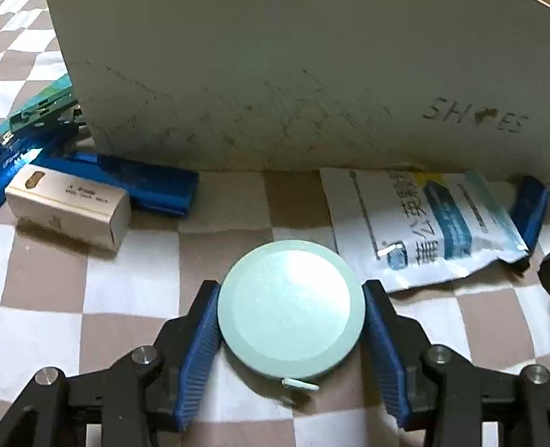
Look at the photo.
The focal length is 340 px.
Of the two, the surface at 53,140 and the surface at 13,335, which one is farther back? The surface at 53,140
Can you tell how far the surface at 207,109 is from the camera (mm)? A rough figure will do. 126 mm
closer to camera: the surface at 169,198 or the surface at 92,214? The surface at 92,214
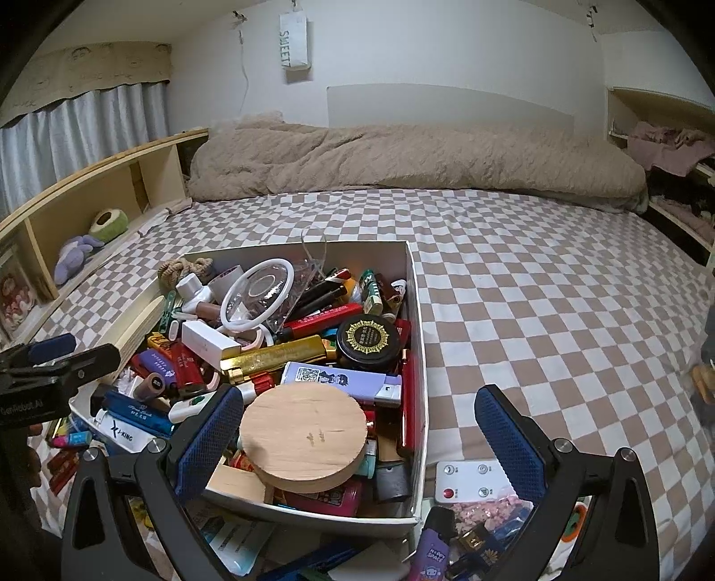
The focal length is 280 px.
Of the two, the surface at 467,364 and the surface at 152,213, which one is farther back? The surface at 152,213
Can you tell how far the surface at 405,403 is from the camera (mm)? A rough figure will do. 168 mm
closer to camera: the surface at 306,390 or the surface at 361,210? The surface at 306,390
